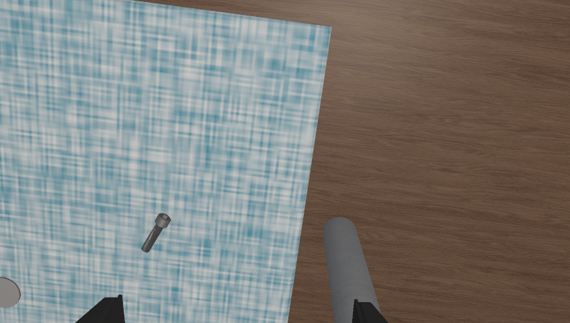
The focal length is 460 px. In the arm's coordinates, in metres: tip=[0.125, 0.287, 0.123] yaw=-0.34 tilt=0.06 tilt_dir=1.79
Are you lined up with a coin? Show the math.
Coin: at (9, 293)
Spot straight below the gripper: (266, 161)
Gap right in the picture ≈ -0.184 m
Gap up in the picture ≈ -0.106 m
Picture right, in the arm's axes = (cos(yaw), sin(yaw)) = (cos(-0.34), sin(-0.34)) = (0.943, -0.333)
Picture up, in the arm's axes = (-sin(yaw), cos(yaw)) = (0.333, 0.943)
Move = gap right × picture right + gap up × picture up = -0.184 × (0.943, -0.333) + (-0.106) × (0.333, 0.943) = (-0.209, -0.039) m
New position = tip + move = (0.125, 0.287) + (-0.209, -0.039) = (-0.084, 0.248) m
Distance to move = √((-0.209)² + (-0.039)²) = 0.213 m
Lined up (within 0.02 m)? 0.213 ≥ 0.02, so no
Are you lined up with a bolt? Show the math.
Bolt: at (156, 231)
Spot straight below the gripper: (266, 161)
Gap right in the picture ≈ -0.073 m
Gap up in the picture ≈ -0.050 m
Picture right, in the arm's axes = (cos(yaw), sin(yaw)) = (cos(-0.34), sin(-0.34)) = (0.943, -0.333)
Picture up, in the arm's axes = (-sin(yaw), cos(yaw)) = (0.333, 0.943)
Move = gap right × picture right + gap up × picture up = -0.073 × (0.943, -0.333) + (-0.050) × (0.333, 0.943) = (-0.085, -0.023) m
New position = tip + move = (0.125, 0.287) + (-0.085, -0.023) = (0.040, 0.264) m
Distance to move = √((-0.085)² + (-0.023)²) = 0.088 m
Lined up (within 0.02 m)? 0.088 ≥ 0.02, so no
